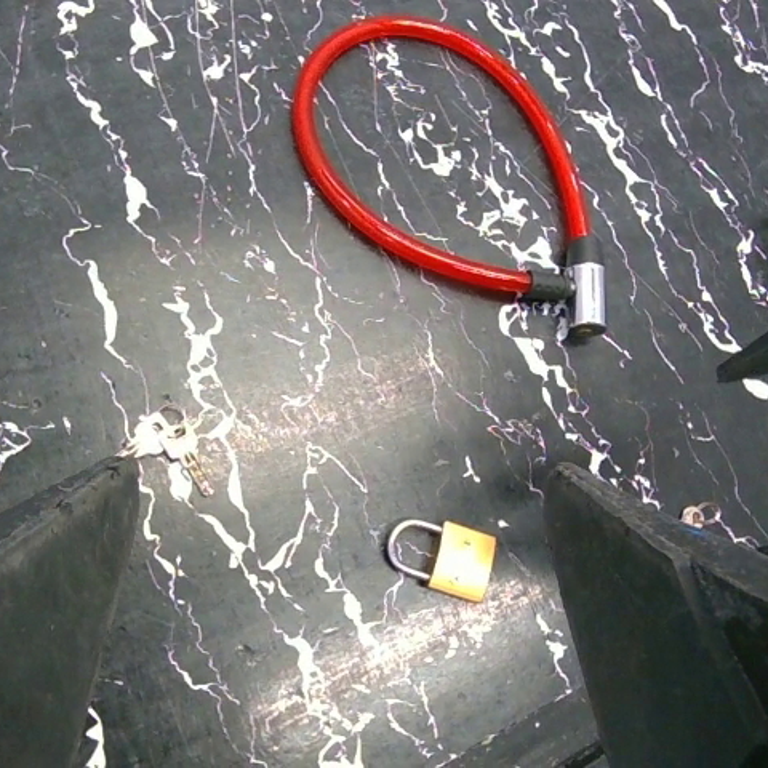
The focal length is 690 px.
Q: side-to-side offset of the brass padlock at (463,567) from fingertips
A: Estimate: 6.3 cm to the right.
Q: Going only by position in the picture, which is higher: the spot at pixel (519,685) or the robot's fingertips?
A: In the picture, the robot's fingertips appear higher than the spot at pixel (519,685).
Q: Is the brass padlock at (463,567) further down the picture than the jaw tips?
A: Yes.
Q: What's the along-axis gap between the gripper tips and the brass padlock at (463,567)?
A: Close to 8.0 cm.
